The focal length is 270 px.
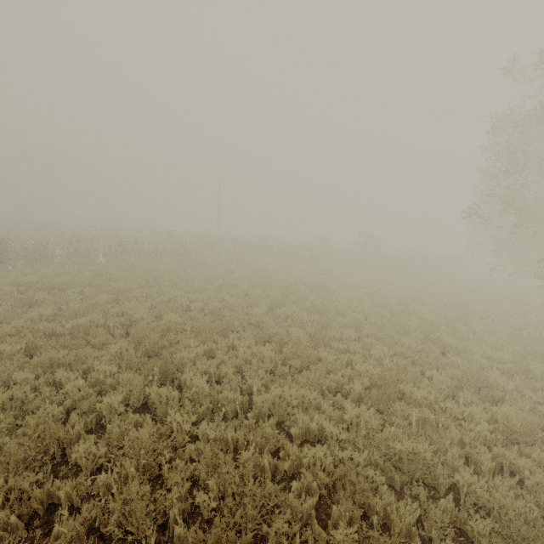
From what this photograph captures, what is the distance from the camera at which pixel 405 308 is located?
12344 millimetres

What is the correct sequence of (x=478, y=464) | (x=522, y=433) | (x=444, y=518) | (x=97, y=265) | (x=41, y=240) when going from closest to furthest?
(x=444, y=518) < (x=478, y=464) < (x=522, y=433) < (x=97, y=265) < (x=41, y=240)

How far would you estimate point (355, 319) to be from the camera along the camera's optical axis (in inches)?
400

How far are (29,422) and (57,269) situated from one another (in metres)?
13.3

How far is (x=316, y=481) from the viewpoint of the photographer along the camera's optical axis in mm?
4066

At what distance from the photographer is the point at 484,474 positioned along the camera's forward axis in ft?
14.0

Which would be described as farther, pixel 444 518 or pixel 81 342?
pixel 81 342

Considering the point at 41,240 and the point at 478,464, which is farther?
the point at 41,240

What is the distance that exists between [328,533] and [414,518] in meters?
1.13

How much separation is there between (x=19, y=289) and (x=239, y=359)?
10979 millimetres

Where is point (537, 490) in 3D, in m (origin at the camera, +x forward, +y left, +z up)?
(4.12, -4.02, -3.31)

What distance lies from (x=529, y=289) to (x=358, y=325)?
2041 centimetres

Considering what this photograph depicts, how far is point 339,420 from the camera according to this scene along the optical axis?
527cm

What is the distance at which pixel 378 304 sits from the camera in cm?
1385

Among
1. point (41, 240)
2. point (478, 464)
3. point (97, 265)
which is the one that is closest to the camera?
point (478, 464)

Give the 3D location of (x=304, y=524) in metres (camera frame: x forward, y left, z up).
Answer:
(3.61, -0.43, -3.34)

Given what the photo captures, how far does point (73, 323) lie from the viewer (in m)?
7.89

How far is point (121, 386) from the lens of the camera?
584 cm

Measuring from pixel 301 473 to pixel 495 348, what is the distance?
9490 mm

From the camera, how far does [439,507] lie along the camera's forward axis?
3.54 metres

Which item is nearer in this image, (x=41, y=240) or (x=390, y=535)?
(x=390, y=535)

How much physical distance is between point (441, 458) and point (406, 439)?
53 cm
